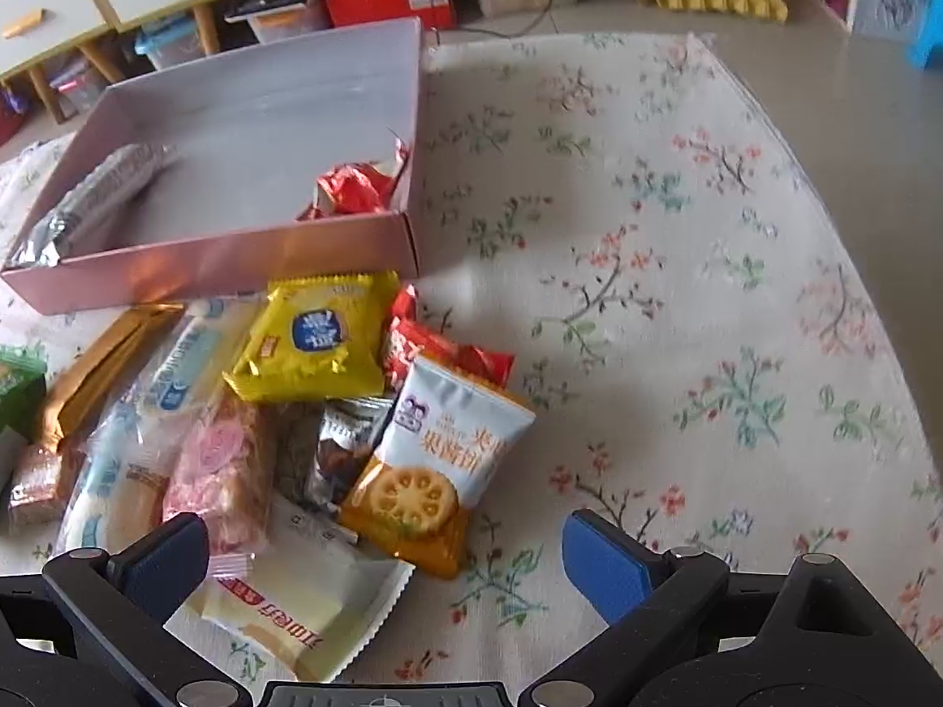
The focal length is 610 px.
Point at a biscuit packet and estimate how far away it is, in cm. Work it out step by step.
Pixel: (446, 441)
Edge pixels: (391, 554), (478, 380)
Apparent span = √((478 − 391)² + (554 − 380)²) = 195 px
Physical span ≈ 7.2 cm
Depth = focal length × physical span ÷ apparent span = 610 × 7.2 ÷ 195 = 22.5 cm
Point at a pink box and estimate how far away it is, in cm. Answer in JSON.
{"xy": [256, 122], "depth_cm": 39.7}
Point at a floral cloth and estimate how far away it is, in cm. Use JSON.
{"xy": [622, 224], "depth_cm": 28.2}
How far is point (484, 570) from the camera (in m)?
0.214
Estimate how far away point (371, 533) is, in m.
0.223
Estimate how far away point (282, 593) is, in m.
0.211
